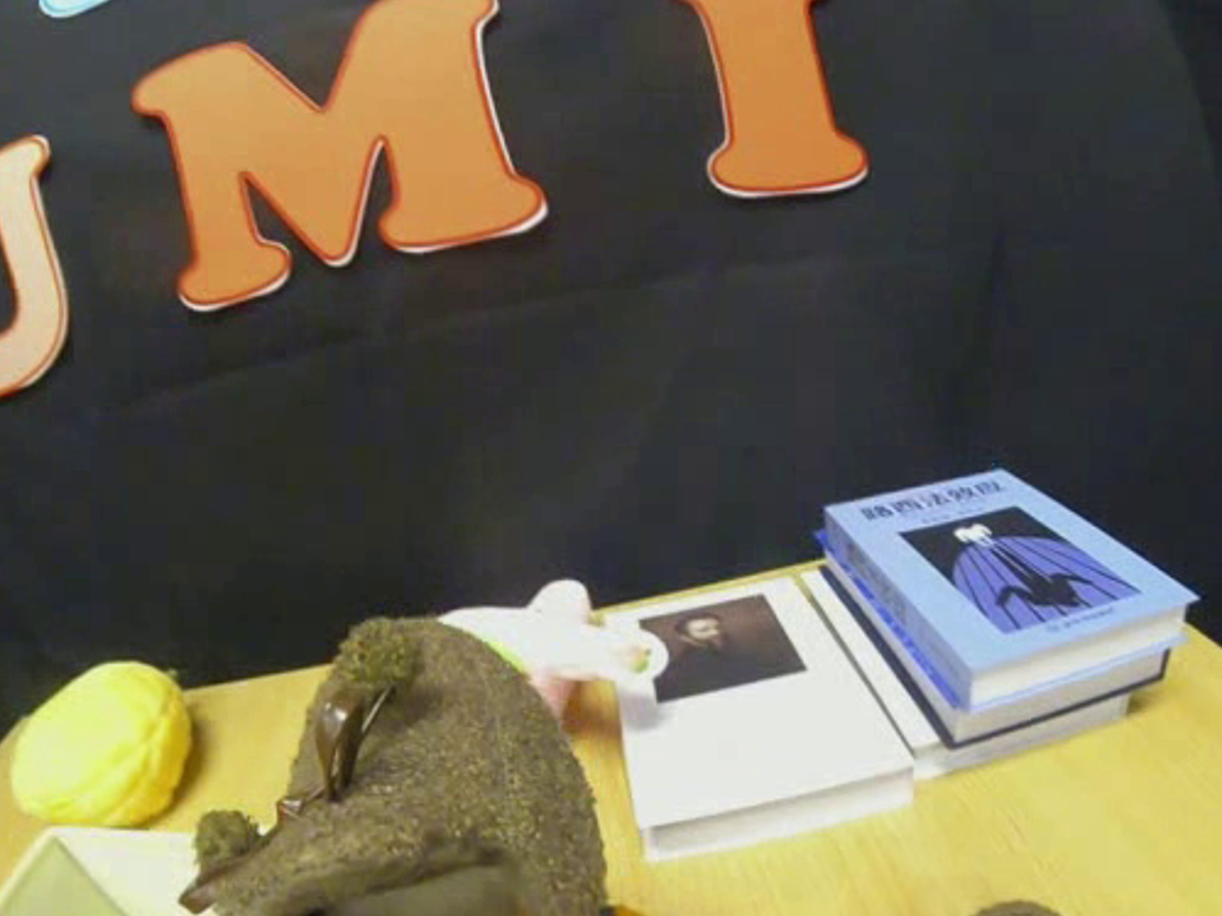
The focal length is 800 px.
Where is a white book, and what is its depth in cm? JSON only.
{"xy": [762, 735], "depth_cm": 46.1}
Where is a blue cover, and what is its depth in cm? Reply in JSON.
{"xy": [980, 559], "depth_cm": 47.0}
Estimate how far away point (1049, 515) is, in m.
0.499
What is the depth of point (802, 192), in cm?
64.5
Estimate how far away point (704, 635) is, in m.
0.585
